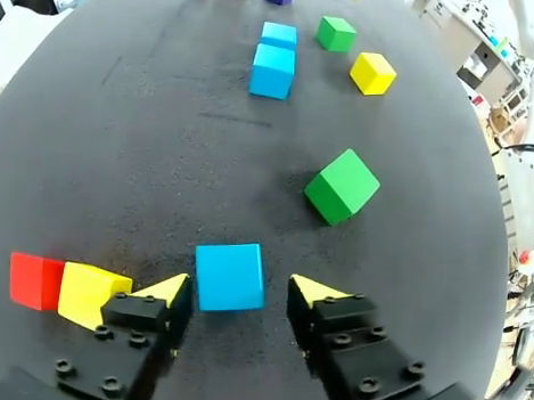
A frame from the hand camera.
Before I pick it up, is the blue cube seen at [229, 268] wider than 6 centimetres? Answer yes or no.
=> No
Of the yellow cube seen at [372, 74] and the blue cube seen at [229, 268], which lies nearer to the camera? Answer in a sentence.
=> Between the blue cube seen at [229, 268] and the yellow cube seen at [372, 74], the nearer to the camera turns out to be the blue cube.
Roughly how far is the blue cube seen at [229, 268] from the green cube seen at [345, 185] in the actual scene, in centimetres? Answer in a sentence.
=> The direct distance between the blue cube seen at [229, 268] and the green cube seen at [345, 185] works out to 7.7 centimetres.
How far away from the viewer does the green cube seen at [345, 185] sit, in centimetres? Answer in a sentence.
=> The green cube seen at [345, 185] has a depth from the camera of 12.5 centimetres.
